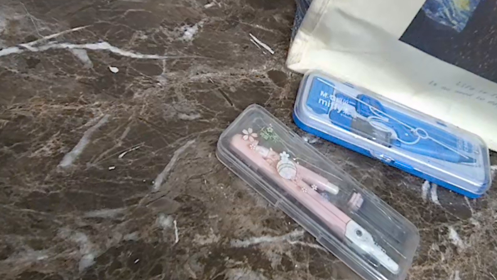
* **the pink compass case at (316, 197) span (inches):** 5
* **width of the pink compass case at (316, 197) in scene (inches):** 2
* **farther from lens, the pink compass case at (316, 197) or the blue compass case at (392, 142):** blue compass case
